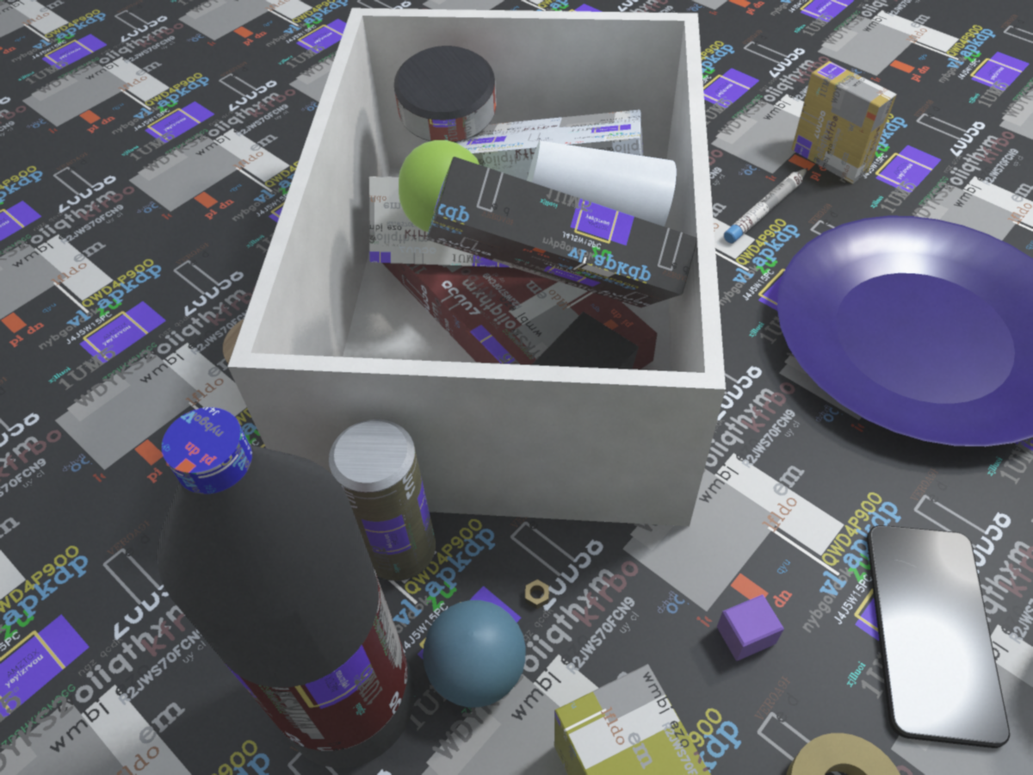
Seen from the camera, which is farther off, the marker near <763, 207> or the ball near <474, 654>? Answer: The marker.
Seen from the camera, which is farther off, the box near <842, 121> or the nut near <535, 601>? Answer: The box.
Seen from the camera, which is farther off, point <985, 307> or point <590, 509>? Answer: Point <985, 307>.
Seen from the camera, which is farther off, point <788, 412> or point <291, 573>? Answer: Point <788, 412>.
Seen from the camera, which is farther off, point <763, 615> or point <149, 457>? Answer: Point <149, 457>.
